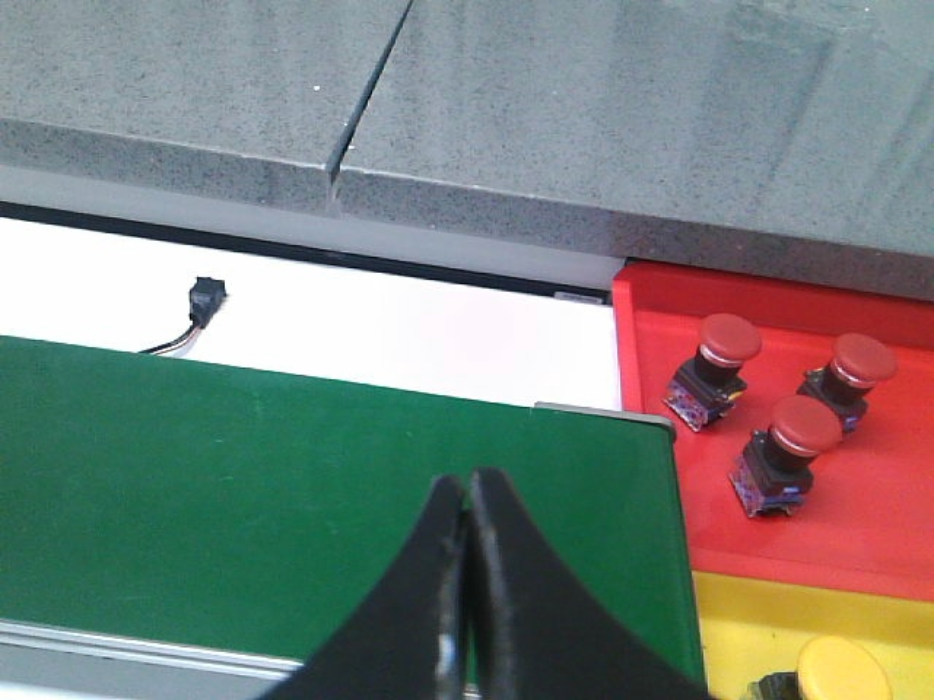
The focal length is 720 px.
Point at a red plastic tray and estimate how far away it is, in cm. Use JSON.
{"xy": [861, 535], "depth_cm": 43.4}
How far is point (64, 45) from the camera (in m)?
0.584
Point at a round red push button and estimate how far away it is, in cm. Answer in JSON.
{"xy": [867, 363], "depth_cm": 43.3}
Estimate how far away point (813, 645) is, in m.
0.306
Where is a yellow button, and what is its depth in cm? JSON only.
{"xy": [838, 670], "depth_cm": 29.9}
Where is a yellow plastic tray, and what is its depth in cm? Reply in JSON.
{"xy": [756, 623], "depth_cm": 38.8}
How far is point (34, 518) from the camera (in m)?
0.321
